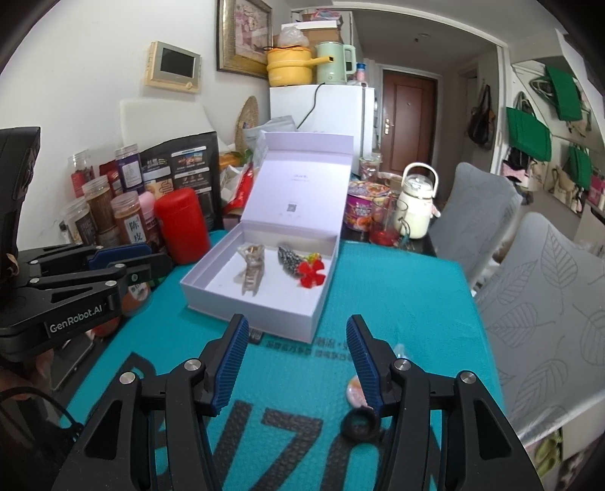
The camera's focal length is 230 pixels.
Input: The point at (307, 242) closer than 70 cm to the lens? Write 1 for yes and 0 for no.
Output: 1
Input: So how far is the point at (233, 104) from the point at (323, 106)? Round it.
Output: 41 cm
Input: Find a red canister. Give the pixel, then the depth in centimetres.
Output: (181, 226), 43 cm
